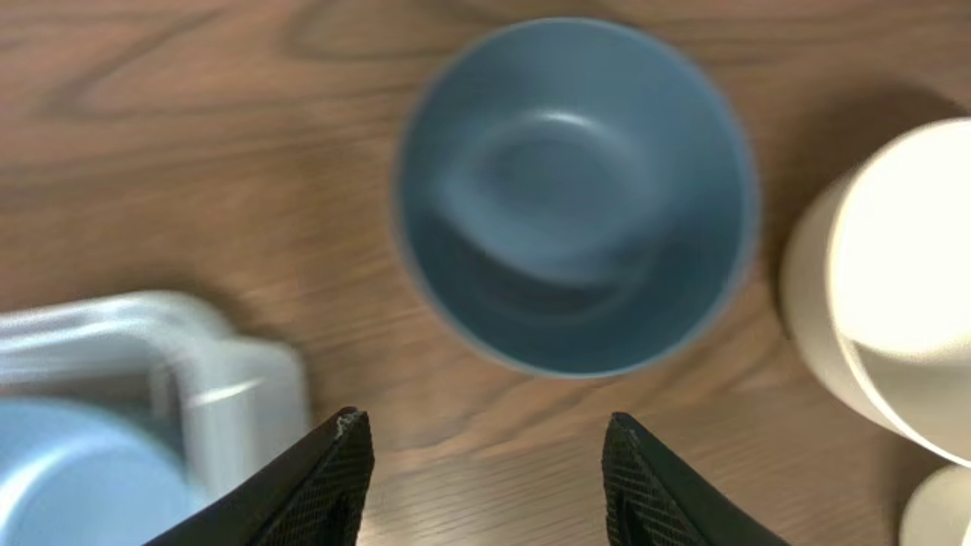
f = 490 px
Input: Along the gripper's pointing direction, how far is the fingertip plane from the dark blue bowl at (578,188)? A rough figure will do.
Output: Still 0.21 m.
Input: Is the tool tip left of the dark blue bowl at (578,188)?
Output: yes
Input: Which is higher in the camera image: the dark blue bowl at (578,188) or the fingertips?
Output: The dark blue bowl at (578,188) is higher in the camera image.
